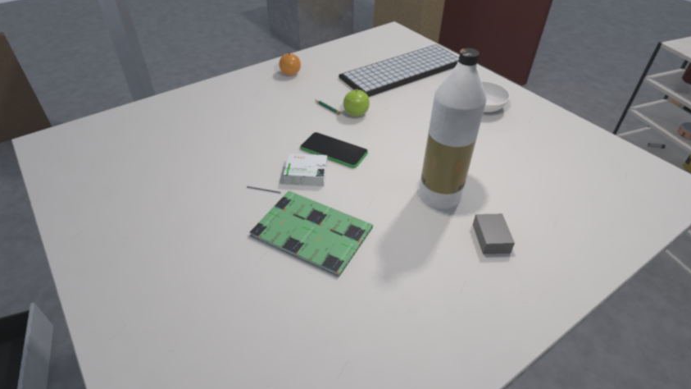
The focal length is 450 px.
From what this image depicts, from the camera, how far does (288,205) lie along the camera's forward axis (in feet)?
2.949

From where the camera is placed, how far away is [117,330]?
27.86 inches

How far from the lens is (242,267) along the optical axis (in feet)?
2.625

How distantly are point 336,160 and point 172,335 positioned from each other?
0.491 m

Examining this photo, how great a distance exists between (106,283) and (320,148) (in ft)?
1.674

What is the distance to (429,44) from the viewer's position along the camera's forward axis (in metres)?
1.447

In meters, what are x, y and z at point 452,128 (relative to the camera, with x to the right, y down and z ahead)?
(0.184, -0.113, 0.780)

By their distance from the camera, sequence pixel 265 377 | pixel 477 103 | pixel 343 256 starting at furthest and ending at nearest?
1. pixel 343 256
2. pixel 477 103
3. pixel 265 377

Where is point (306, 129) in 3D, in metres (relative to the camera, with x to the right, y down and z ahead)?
(-0.096, -0.159, 1.105)

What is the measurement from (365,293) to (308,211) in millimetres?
211

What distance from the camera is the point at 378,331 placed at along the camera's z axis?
2.340ft

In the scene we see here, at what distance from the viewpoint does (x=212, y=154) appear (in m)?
1.030

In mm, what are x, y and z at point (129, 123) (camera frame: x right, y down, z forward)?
(-534, -176, 1116)

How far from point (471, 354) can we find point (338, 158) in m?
0.499

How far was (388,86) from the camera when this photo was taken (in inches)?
48.47

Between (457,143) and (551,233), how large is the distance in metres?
0.262

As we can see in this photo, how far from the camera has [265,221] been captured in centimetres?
86.7

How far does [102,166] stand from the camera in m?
0.996

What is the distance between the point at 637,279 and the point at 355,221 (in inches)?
63.91

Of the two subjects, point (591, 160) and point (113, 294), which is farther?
point (591, 160)

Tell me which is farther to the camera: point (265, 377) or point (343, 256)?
point (343, 256)

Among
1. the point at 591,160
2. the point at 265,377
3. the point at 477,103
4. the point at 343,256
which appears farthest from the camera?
the point at 591,160
